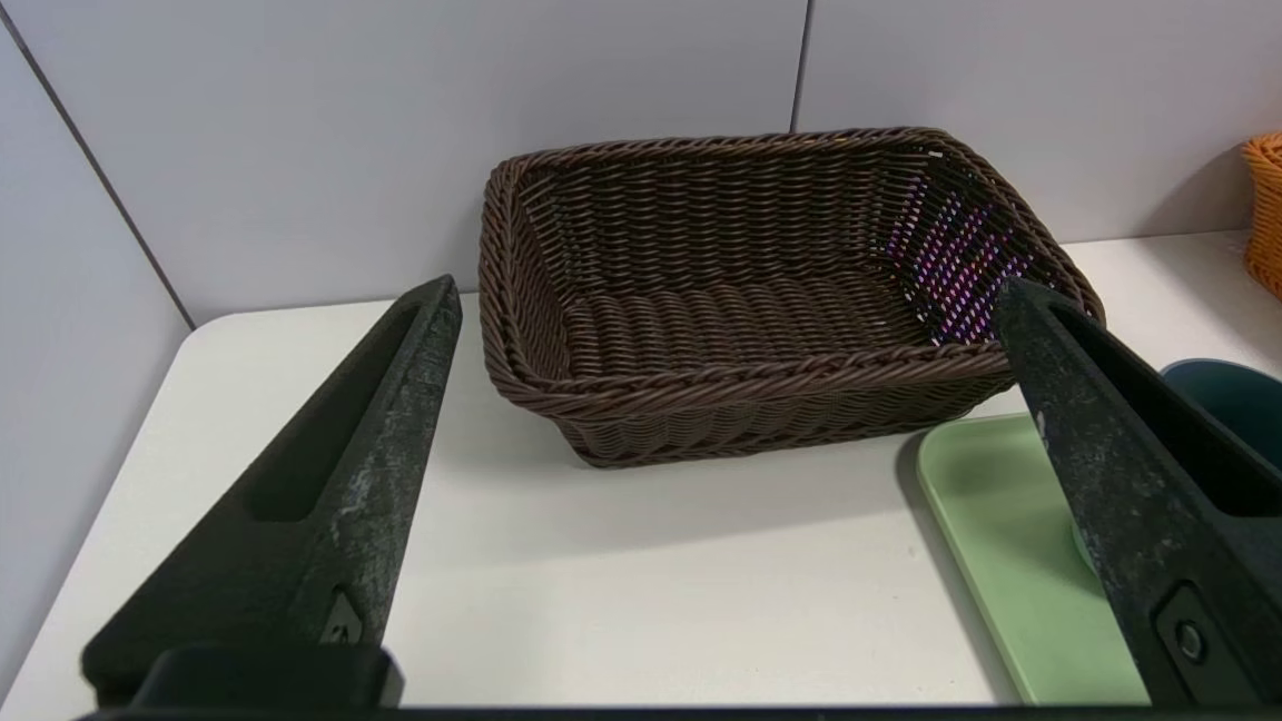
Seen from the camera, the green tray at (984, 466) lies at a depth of 385 millimeters.
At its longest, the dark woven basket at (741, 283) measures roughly 292 millimeters.
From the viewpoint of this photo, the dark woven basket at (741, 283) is 483 millimeters away.
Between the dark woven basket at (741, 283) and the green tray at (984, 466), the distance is 186 millimeters.
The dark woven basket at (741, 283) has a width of 185 millimeters.
